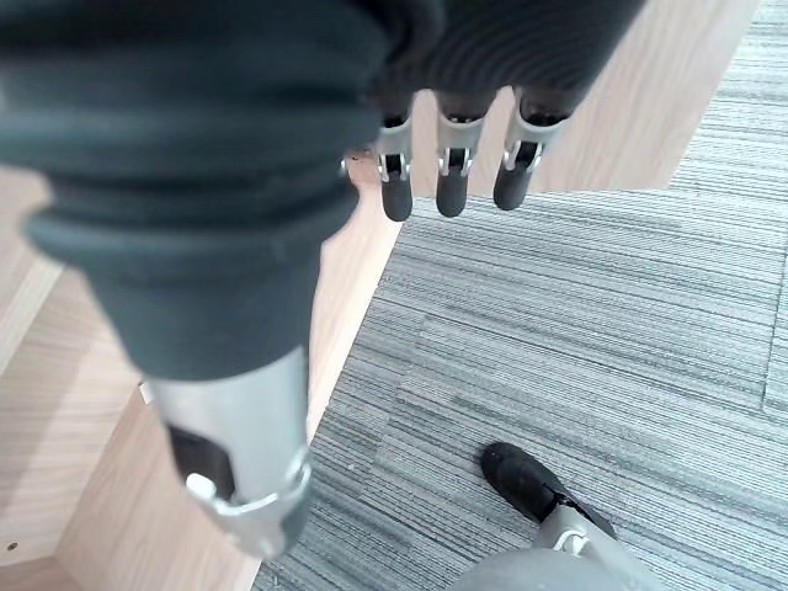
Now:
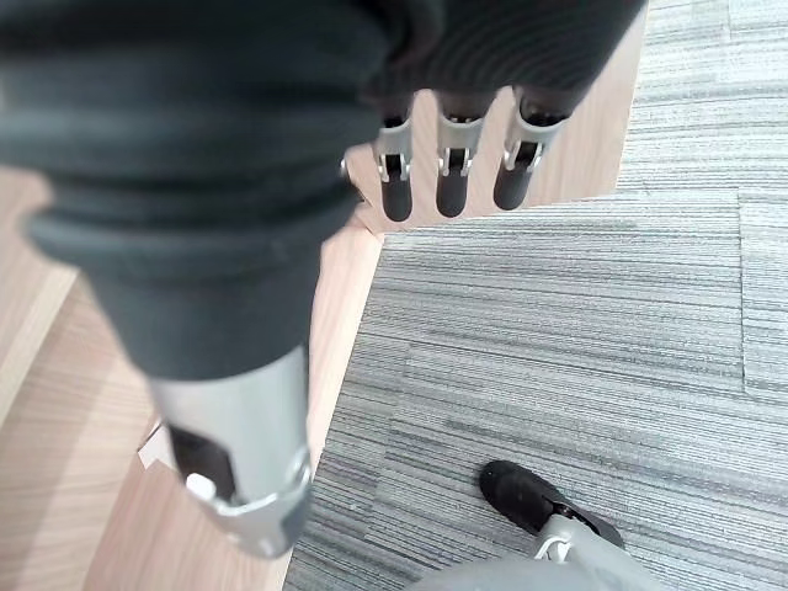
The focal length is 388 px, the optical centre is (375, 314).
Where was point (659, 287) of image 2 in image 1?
[693, 293]
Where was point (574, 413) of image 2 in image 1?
[585, 407]
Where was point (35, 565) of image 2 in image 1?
[28, 486]
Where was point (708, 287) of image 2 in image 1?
[744, 300]
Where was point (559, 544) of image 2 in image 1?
[575, 538]
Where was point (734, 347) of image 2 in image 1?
[759, 365]
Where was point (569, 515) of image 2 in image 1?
[569, 505]
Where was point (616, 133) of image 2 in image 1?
[687, 125]
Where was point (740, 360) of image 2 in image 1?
[763, 378]
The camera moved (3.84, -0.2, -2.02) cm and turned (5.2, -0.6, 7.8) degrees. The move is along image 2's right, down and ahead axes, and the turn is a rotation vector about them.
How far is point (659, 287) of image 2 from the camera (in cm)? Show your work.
In image 1: (693, 293)
Lens distortion: small
Without the rotation = (693, 293) rotated by (-5.2, 0.6, -7.8) degrees = (695, 285)
Shift in x = 695 - 659 = 36 px
Pixels from centre = 695 - 375 = 320 px
Depth = (focal length * move right - pixels from centre * move ahead) / shift = (388 * 3.84 - 320 * (-2.02)) / 36 = (1489.92 - (-646.4)) / 36 = 2136.32 / 36 = 59.3 cm
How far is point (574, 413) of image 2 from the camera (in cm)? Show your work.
In image 1: (585, 407)
Lens distortion: small
Without the rotation = (585, 407) rotated by (-5.2, 0.6, -7.8) degrees = (609, 415)
Shift in x = 609 - 574 = 35 px
Pixels from centre = 609 - 375 = 234 px
Depth = (focal length * move right - pixels from centre * move ahead) / shift = (388 * 3.84 - 234 * (-2.02)) / 35 = (1489.92 - (-472.68)) / 35 = 1962.6 / 35 = 56.1 cm
